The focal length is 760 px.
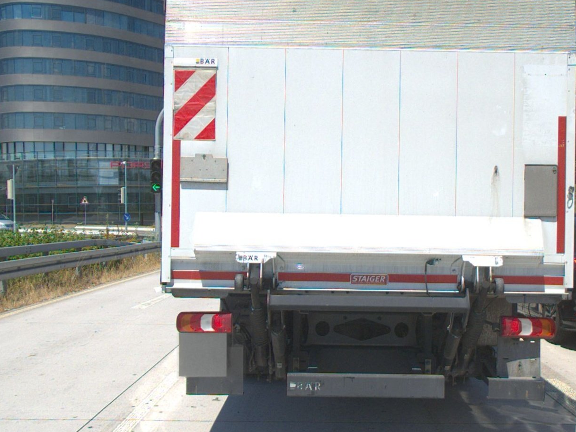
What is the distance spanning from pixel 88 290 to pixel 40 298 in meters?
1.74

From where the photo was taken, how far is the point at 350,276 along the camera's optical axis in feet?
15.1

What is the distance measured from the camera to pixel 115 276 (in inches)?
737

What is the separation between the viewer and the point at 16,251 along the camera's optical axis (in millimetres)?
14472

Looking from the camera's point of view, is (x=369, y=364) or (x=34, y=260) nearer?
(x=369, y=364)

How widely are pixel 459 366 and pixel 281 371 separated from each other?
1.16 meters

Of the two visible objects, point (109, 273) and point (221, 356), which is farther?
point (109, 273)

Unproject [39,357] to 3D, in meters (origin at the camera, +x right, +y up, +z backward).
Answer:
(-2.69, -1.47, -8.46)

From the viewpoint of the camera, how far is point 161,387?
7.02 meters

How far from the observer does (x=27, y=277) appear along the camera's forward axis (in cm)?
1601

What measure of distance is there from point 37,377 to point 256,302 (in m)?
2.28

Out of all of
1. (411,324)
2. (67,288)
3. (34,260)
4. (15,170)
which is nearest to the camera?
(411,324)

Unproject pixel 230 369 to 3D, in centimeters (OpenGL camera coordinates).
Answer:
(-36, -92, -483)

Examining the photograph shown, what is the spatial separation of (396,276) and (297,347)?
0.88 meters

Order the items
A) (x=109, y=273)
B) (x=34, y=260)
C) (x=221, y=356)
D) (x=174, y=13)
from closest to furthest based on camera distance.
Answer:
(x=174, y=13)
(x=221, y=356)
(x=34, y=260)
(x=109, y=273)

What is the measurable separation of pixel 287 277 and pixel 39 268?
37.4 feet

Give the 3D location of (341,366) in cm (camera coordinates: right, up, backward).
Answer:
(37, -98, -520)

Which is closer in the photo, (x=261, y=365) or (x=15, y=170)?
(x=261, y=365)

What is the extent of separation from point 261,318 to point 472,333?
79.3 inches

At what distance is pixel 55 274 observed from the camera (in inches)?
656

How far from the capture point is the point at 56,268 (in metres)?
15.8

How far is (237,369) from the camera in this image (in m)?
4.81

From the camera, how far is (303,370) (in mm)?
5093
